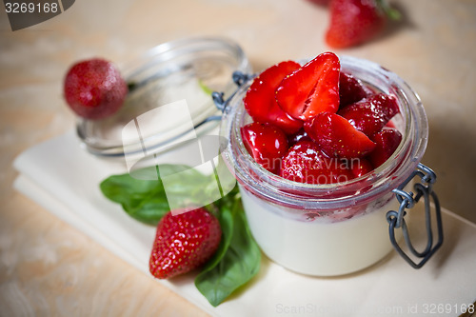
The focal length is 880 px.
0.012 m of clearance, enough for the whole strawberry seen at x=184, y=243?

no

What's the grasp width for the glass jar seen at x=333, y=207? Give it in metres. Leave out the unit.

0.093

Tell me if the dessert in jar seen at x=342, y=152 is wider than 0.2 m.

no

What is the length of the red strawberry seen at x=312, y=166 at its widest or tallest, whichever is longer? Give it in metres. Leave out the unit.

0.030

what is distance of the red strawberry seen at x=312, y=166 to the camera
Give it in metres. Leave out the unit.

0.372

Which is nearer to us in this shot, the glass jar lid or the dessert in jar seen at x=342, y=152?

dessert in jar

